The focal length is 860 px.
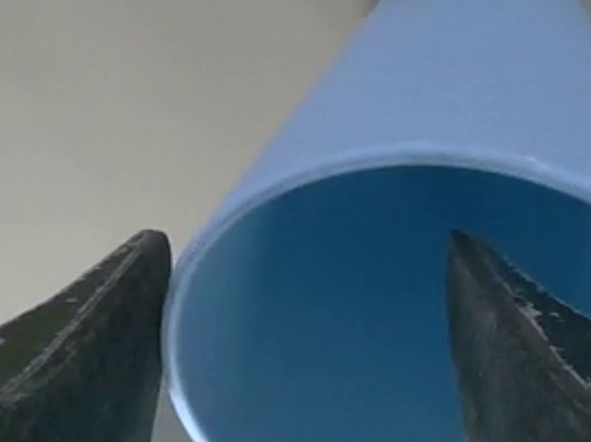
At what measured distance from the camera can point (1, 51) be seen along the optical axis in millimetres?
267

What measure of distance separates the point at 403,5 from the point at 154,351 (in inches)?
3.76

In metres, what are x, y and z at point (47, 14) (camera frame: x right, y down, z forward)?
(-0.075, -0.062, 0.256)

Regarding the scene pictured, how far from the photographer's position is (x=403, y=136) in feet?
0.365

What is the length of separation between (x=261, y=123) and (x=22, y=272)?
0.389 feet

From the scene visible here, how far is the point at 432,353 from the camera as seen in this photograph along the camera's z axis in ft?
0.591

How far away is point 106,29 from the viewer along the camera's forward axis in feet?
0.833

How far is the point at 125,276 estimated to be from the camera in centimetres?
11.9

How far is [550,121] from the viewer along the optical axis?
0.392 ft

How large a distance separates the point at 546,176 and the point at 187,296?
0.059 m

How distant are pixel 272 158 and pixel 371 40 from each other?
5.3 centimetres

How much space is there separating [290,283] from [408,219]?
44mm

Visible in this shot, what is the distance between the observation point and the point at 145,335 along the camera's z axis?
125mm

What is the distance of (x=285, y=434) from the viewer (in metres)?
0.161

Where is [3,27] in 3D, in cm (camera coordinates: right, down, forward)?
(-9.0, -6.0, 26.2)

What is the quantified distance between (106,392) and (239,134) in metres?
0.168

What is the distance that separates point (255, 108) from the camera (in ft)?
0.845

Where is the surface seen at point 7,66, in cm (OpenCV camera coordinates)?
(-9.1, -4.9, 27.0)
